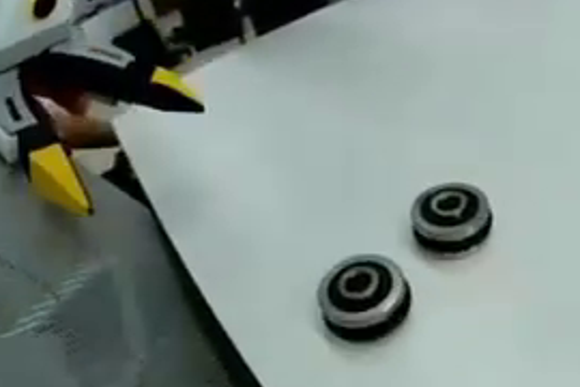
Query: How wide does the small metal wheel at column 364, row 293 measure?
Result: 1.7 inches
